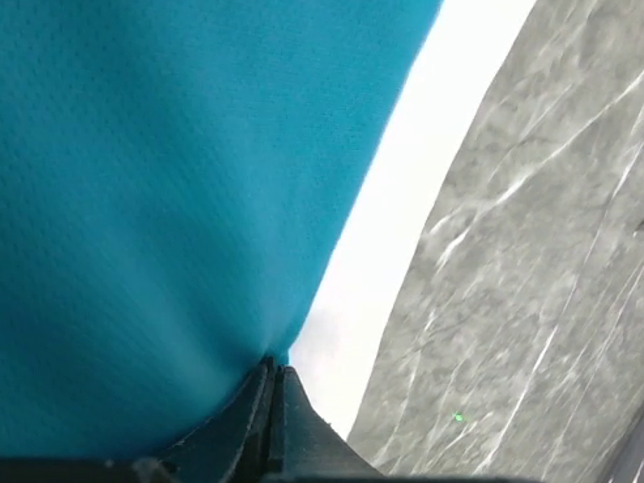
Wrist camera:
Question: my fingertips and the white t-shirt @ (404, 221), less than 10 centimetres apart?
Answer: yes

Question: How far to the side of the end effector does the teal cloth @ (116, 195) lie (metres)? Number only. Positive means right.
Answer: -0.029

